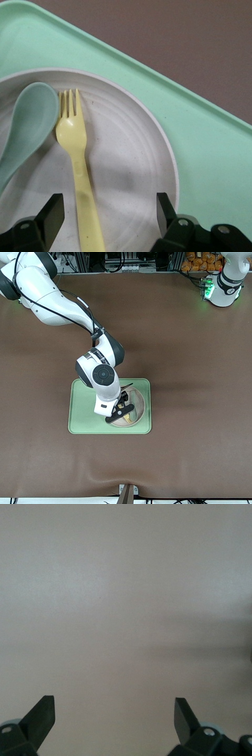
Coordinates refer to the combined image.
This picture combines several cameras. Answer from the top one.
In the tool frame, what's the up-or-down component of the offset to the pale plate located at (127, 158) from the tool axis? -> Up by 1.1 inches.
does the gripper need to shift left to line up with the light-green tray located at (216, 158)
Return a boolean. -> False
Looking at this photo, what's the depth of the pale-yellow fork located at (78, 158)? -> 6.8 inches.
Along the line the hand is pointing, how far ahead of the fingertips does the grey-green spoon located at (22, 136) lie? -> 0.4 inches.
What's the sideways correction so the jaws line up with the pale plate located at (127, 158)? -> Right by 0.6 inches.
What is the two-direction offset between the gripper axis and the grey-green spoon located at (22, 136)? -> Left by 2.8 inches, up by 2.0 inches.
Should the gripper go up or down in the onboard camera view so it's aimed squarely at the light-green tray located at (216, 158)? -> Up.
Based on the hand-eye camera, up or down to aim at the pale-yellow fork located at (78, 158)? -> Up.
